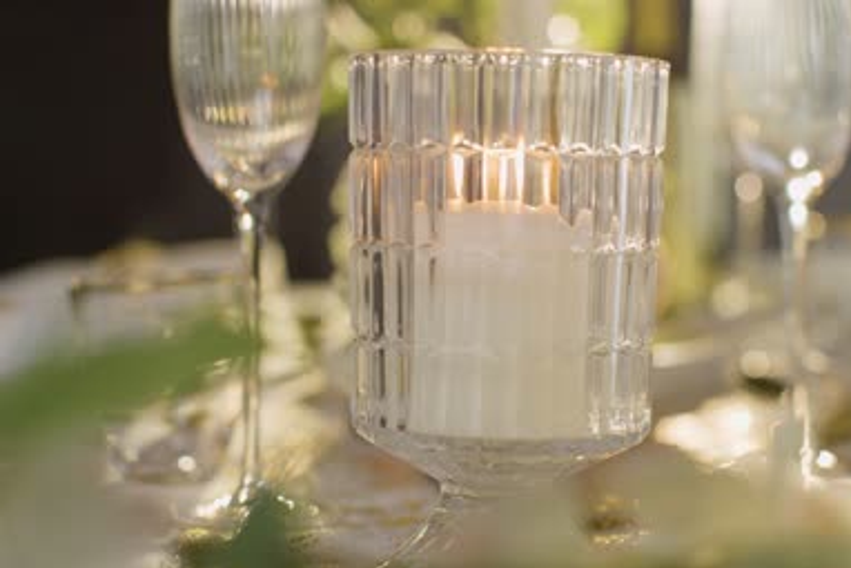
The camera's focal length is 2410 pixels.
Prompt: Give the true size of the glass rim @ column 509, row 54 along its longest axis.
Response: About 3.6 inches, I think.

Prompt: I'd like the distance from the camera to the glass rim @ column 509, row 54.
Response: About 27.0 inches.

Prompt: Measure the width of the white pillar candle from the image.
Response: 2.0 inches, roughly.

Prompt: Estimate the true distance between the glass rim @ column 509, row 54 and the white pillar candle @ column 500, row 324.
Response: Close to 3.0 inches.

